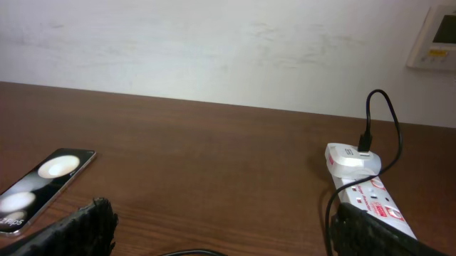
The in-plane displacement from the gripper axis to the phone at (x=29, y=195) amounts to 26.9 centimetres left and 14.4 centimetres down.
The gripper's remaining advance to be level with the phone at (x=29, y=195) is 17.1 centimetres.
